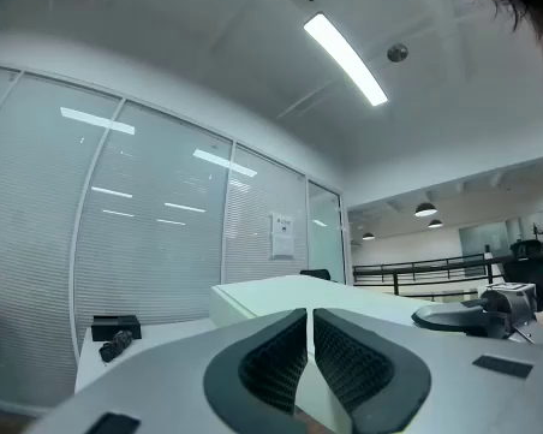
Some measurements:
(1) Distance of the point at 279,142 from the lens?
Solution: Close to 6.8 feet.
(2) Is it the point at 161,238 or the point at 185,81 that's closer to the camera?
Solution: I'd say the point at 161,238.
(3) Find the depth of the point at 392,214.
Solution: Roughly 16.7 feet.
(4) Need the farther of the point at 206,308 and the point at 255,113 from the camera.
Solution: That's the point at 255,113.
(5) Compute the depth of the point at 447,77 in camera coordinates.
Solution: Depth: 4.4 feet.
